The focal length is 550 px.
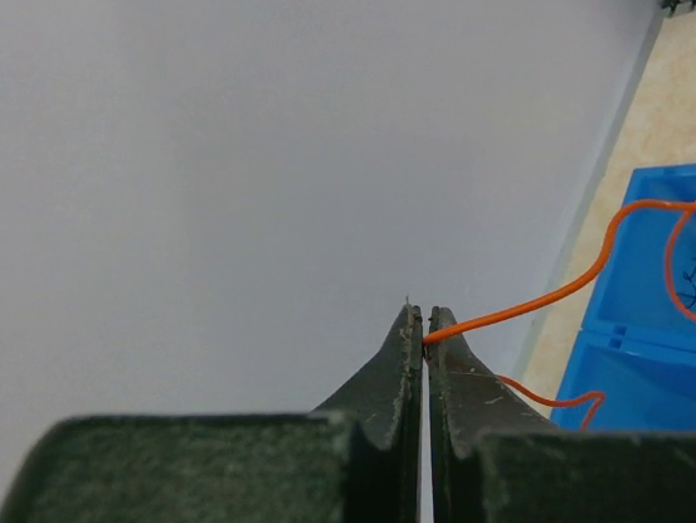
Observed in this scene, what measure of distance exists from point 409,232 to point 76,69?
12.31 inches

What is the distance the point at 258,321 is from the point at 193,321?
55 mm

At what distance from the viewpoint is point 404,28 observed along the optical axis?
0.531 m

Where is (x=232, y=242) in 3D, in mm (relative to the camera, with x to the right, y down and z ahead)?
(-97, -16, 484)

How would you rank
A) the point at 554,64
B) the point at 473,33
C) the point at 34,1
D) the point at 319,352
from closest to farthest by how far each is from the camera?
the point at 34,1, the point at 319,352, the point at 473,33, the point at 554,64

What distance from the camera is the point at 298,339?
520mm

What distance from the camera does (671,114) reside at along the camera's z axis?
573 millimetres

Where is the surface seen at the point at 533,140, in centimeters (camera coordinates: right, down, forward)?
(21.8, -14.2, 61.4)

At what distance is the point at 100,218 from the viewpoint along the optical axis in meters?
0.442

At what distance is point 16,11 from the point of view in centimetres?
40.8

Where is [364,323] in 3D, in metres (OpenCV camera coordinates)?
(0.018, 0.061, 0.546)

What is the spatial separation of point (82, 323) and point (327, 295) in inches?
7.85

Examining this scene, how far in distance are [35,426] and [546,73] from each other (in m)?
0.603

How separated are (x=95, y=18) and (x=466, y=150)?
352 millimetres

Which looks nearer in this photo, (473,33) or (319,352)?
(319,352)

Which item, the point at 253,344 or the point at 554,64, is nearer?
the point at 253,344

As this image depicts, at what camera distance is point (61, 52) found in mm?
420

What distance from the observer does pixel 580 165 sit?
0.652m

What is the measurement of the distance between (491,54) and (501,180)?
0.139m

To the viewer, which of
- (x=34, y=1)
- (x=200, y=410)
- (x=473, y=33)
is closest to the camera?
(x=34, y=1)

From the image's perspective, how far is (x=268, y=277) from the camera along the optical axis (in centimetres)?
50.1

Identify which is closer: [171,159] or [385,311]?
[171,159]

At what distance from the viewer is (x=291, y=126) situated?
0.495 m
